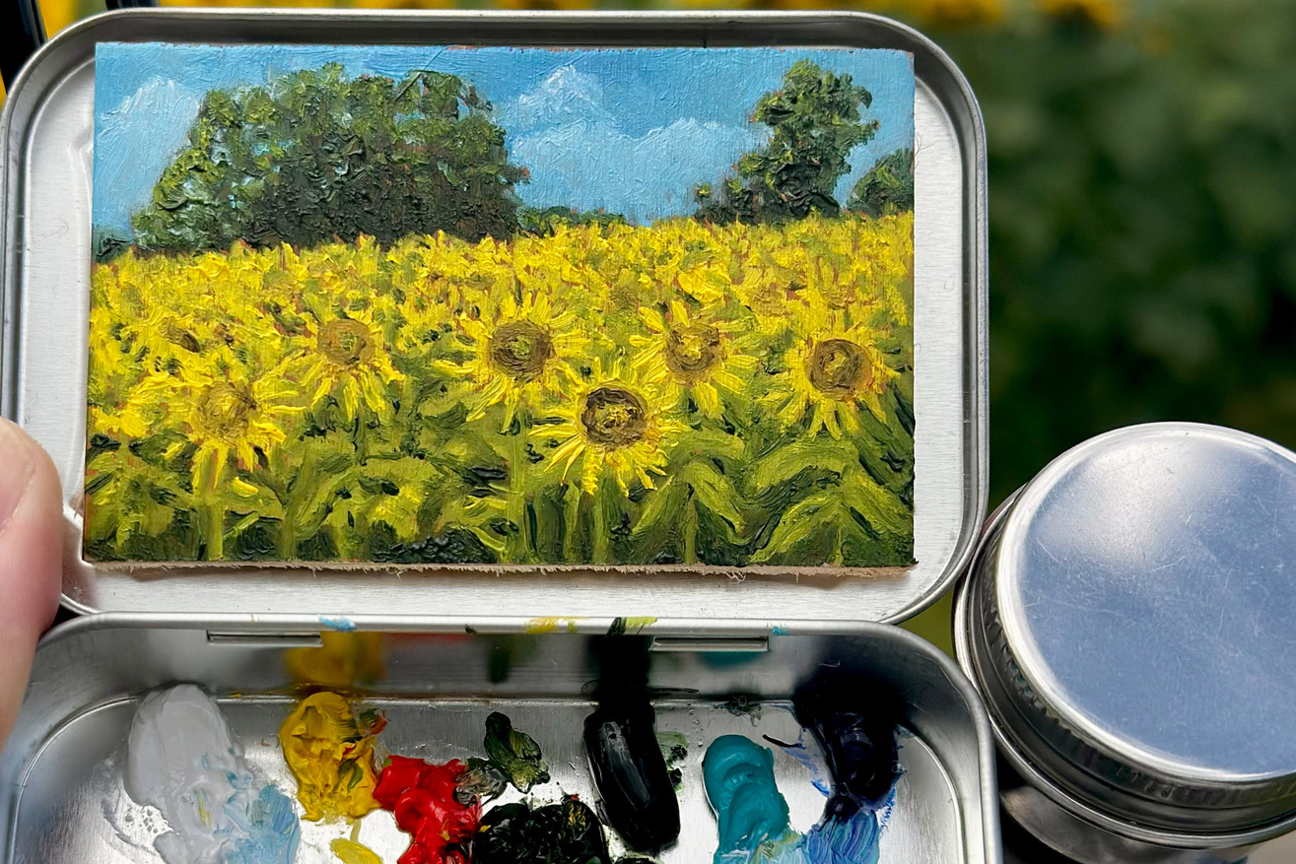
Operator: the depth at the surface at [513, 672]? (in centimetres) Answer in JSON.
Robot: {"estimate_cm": 20.6}
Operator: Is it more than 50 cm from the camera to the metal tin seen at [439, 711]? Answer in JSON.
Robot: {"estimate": false}
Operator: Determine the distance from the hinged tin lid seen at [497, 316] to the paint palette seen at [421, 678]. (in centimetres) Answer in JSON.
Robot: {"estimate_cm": 3.6}
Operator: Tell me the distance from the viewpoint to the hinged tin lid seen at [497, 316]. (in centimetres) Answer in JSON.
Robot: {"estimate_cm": 20.5}
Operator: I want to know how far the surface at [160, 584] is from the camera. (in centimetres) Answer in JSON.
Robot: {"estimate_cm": 20.5}
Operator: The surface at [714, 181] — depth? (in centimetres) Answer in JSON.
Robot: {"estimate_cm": 20.6}
